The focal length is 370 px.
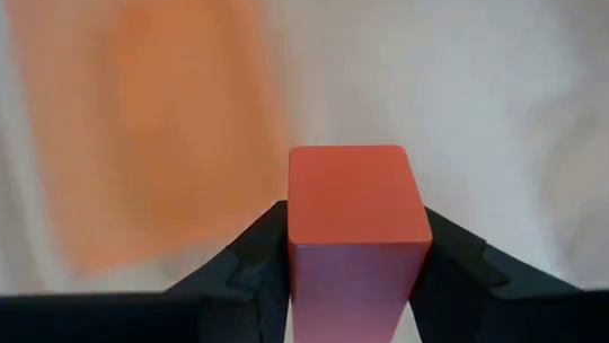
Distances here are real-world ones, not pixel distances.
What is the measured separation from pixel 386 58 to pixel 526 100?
0.084 metres

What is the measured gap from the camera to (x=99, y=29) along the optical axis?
0.257m

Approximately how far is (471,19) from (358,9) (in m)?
0.068

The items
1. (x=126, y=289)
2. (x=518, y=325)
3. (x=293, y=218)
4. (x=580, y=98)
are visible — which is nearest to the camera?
(x=518, y=325)

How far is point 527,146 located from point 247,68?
177 mm

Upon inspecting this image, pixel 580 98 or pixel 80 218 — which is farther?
pixel 80 218

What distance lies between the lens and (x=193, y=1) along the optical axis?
9.68 inches

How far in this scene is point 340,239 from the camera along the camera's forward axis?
7.5cm

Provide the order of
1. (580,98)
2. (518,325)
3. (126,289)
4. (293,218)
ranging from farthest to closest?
(126,289)
(580,98)
(293,218)
(518,325)

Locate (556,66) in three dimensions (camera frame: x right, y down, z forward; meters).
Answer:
(0.144, -0.060, 0.205)

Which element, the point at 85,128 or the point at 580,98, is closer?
the point at 580,98

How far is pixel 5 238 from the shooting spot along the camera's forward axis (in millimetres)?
275

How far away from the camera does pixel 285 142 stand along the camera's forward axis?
234mm

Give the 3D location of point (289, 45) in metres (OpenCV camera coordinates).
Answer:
(-0.010, -0.082, 0.234)

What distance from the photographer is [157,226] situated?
251mm

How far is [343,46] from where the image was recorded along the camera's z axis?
0.228 metres

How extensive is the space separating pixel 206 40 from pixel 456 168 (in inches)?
7.13

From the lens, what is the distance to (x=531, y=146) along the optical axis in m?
0.208

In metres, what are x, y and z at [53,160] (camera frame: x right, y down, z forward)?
(-0.185, -0.008, 0.267)

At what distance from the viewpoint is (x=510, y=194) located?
0.689ft

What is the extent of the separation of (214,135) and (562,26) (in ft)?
0.720

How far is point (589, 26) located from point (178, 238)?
281mm

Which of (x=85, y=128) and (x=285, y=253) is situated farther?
(x=85, y=128)
